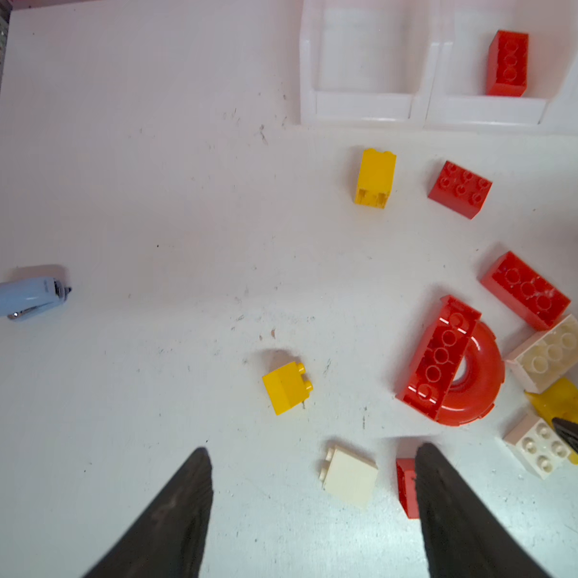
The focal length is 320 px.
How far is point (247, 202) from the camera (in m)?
0.335
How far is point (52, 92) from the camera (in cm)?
37.6
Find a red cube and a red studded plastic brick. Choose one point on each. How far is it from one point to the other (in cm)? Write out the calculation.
Red cube: pixel (507, 57), depth ≈ 32.8 cm
Red studded plastic brick: pixel (459, 189), depth ≈ 30.7 cm
Difference across the image ≈ 14.4 cm
Depth difference = 32.8 - 30.7 = 2.1 cm
Total distance = √(difference across the image² + depth difference²) = √(14.4² + 2.1²) = 14.6 cm
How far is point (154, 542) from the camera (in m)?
0.066
